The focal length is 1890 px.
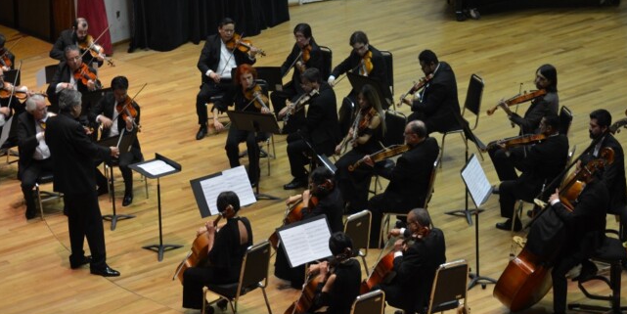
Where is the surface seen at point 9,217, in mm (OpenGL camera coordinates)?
(-2698, -538, -16762)

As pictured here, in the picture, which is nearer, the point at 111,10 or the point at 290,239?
the point at 290,239

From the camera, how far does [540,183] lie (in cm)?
1488

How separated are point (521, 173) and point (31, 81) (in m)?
8.30

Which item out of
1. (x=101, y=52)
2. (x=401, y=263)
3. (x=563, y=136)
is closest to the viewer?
(x=401, y=263)

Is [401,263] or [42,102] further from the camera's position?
[42,102]

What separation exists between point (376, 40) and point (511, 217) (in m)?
9.35

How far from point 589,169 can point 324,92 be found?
4.16 meters

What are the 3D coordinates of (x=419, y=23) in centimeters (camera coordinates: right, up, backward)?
(144, 181, -2577)

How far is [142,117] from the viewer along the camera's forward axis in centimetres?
2051

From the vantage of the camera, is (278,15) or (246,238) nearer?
(246,238)

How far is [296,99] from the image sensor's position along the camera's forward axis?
17.5 m

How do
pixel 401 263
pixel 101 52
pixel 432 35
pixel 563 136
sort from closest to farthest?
pixel 401 263 < pixel 563 136 < pixel 101 52 < pixel 432 35

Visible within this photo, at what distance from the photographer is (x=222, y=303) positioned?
13.8 m

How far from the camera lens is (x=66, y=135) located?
14.2 metres

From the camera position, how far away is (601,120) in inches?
547

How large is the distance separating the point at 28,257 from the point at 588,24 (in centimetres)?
1131

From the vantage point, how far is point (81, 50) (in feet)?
64.5

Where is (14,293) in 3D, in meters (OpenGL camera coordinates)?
(-2.29, -1.05, -14.48)

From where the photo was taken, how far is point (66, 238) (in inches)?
631

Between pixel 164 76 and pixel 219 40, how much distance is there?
3.36m

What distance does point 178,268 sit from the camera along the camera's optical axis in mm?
13736

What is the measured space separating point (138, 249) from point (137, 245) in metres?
0.15
